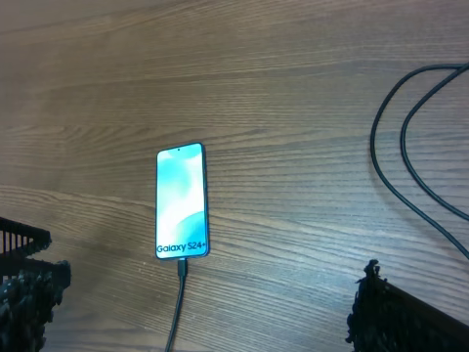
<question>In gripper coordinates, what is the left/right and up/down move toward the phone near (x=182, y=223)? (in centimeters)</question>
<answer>It's 3.1cm left and 16.4cm down.</answer>
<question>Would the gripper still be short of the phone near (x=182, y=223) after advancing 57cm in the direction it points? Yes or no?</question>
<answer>no</answer>
